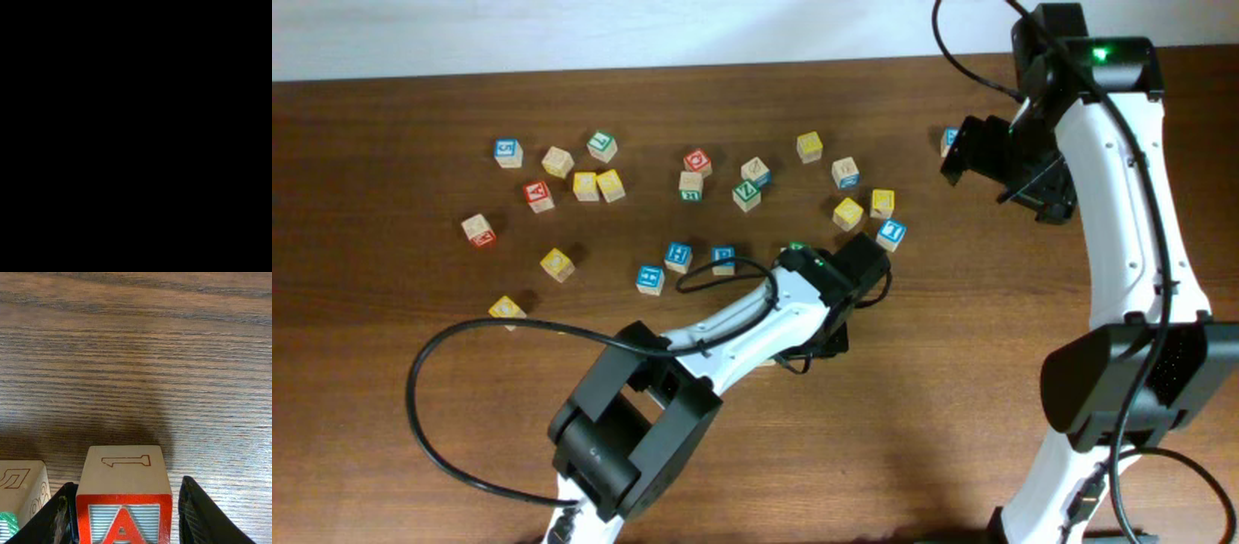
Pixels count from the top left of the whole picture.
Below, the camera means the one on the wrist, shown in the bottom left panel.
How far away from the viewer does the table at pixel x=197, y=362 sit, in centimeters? roughly 9.3cm
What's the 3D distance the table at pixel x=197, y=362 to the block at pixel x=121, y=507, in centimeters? roughly 5.8cm
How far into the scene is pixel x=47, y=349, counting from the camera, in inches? roughly 3.5in
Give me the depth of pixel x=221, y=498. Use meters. roughly 0.114m
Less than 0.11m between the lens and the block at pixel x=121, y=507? yep
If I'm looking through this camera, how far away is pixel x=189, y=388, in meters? roughly 0.096m
